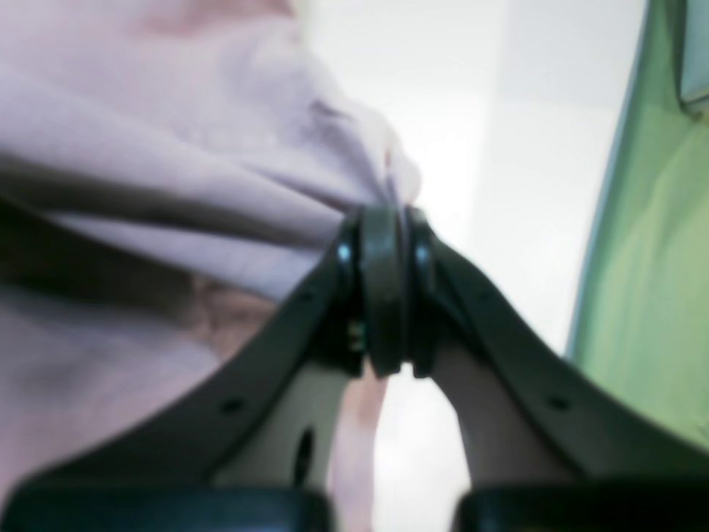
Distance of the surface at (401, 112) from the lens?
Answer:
21.9 cm
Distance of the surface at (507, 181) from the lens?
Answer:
23.8 cm
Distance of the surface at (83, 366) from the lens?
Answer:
14.9 cm
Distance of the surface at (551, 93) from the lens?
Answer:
25.5 cm
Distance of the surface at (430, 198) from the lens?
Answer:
22.0 cm
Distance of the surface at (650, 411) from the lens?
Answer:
25.3 cm
